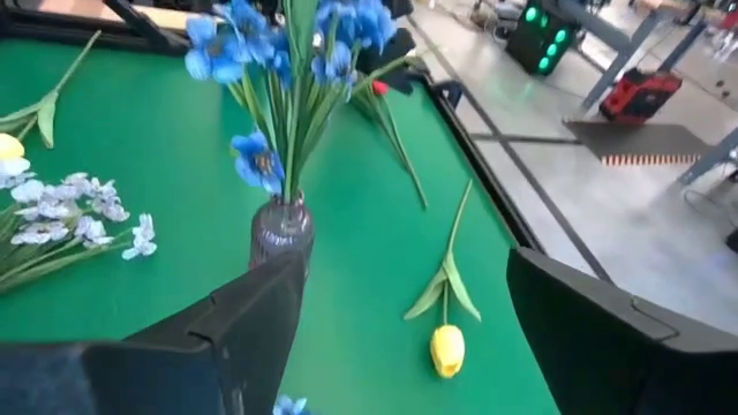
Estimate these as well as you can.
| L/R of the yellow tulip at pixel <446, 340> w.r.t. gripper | right |
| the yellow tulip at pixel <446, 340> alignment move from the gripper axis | right: 0.069 m and down: 0.203 m |
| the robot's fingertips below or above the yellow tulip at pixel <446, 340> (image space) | above |
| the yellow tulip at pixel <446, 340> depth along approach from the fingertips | 0.209 m |
